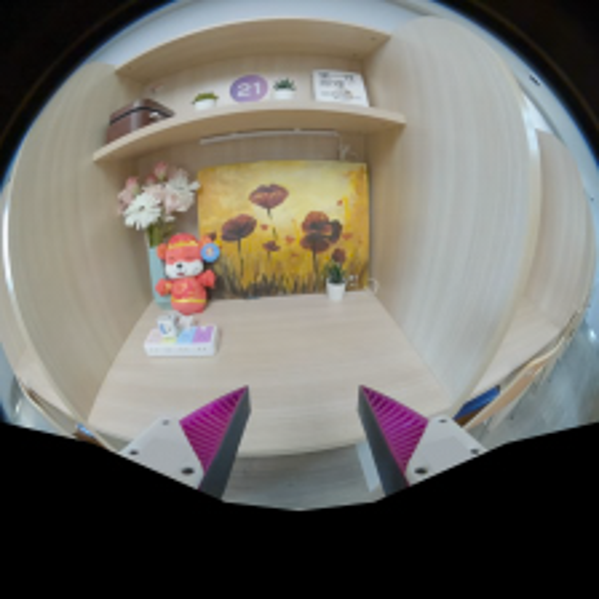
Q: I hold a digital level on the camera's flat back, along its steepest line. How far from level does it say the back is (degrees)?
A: about 60 degrees
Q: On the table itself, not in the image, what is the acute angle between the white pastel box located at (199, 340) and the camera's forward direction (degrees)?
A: about 84 degrees
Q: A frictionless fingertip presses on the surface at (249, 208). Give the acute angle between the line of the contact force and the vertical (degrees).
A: about 79 degrees
